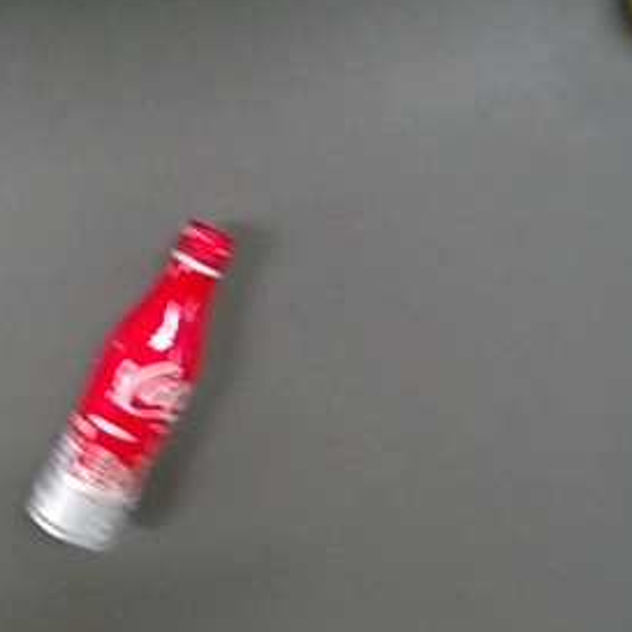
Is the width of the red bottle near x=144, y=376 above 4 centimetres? Yes.
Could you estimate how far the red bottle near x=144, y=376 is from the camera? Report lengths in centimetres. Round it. Approximately 48 centimetres.
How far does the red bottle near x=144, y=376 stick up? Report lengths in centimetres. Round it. Approximately 4 centimetres.
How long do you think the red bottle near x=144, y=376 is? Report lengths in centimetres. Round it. Approximately 19 centimetres.
